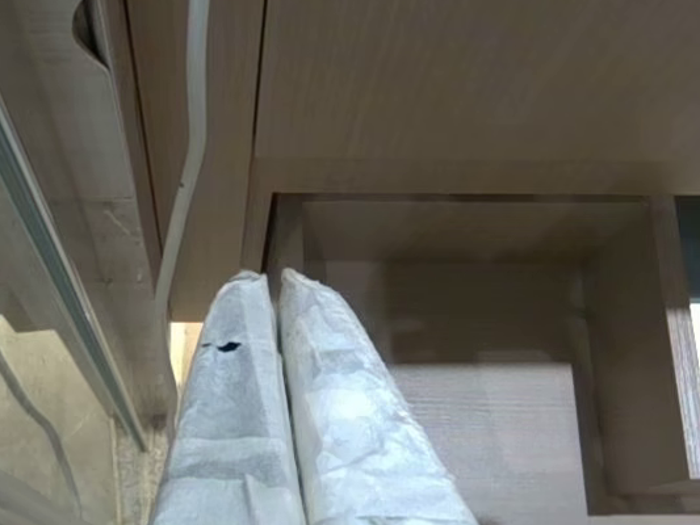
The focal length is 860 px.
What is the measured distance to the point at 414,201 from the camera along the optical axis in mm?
596

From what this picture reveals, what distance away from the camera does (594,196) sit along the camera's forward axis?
60.7 cm

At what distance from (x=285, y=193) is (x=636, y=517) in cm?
38.0

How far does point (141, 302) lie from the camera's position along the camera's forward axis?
0.539m

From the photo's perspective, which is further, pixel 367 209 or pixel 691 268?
pixel 691 268

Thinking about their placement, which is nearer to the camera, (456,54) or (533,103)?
(456,54)

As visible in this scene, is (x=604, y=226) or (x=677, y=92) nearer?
(x=677, y=92)

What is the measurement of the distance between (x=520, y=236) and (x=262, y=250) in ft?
0.633

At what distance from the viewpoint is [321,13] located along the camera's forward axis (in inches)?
14.68

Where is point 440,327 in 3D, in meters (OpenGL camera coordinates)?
(0.069, -0.053, -0.703)

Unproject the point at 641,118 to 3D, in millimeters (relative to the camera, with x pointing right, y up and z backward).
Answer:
(146, 72, -480)

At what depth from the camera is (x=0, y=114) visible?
27.5 centimetres

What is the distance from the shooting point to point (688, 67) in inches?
17.21

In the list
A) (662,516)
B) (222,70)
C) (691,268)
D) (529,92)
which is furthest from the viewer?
(691,268)

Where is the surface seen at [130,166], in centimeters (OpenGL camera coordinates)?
(-10.1, 4.5, -38.7)

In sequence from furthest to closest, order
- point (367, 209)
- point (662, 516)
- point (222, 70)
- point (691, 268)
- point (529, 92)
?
point (691, 268) → point (662, 516) → point (367, 209) → point (529, 92) → point (222, 70)

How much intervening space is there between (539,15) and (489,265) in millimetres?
355

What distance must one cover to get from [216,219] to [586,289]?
31.7 centimetres

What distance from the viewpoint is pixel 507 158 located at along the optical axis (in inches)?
20.20

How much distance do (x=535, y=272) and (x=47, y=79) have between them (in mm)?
493

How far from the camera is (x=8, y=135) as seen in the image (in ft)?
0.939

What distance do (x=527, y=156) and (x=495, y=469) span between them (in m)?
0.275

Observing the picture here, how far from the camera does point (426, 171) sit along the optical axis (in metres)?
0.526
